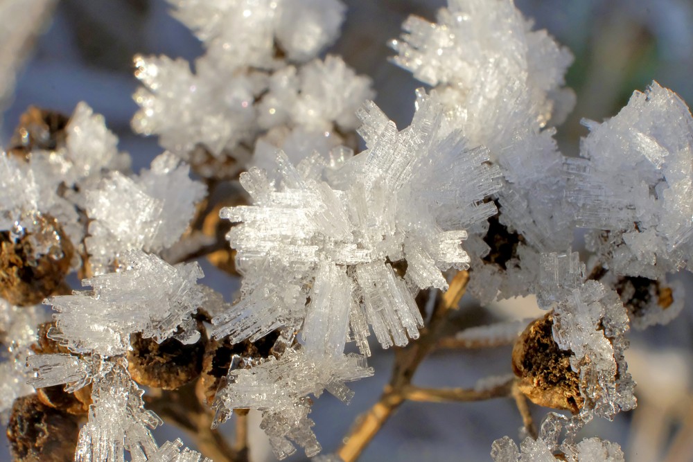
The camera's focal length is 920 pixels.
End to end, the ice crystal at (358, 228) spans about 1.6 centimetres.
